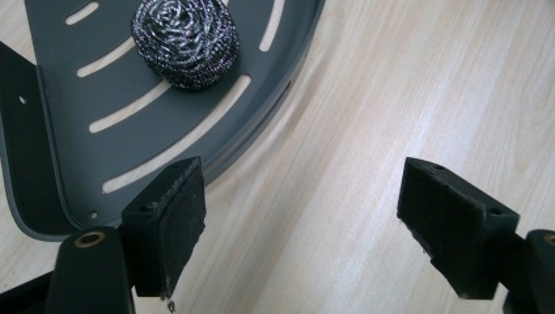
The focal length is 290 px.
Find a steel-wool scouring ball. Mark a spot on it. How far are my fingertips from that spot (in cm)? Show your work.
Where the fingertips would meet: at (301, 176), depth ≈ 11.4 cm
Steel-wool scouring ball: at (186, 39), depth ≈ 15.6 cm
Forward = object depth - fingertip depth = 15.6 - 11.4 = 4.2 cm
Right of the fingertips ≈ -6.0 cm
Down from the fingertips ≈ -7.2 cm
Total distance = sqrt(forward^2 + right^2 + down^2) = sqrt(4.2^2 + (-6.0)^2 + (-7.2)^2) = 10.3 cm
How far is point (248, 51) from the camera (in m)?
0.199
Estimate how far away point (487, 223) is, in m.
0.065
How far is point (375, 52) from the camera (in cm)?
20.6
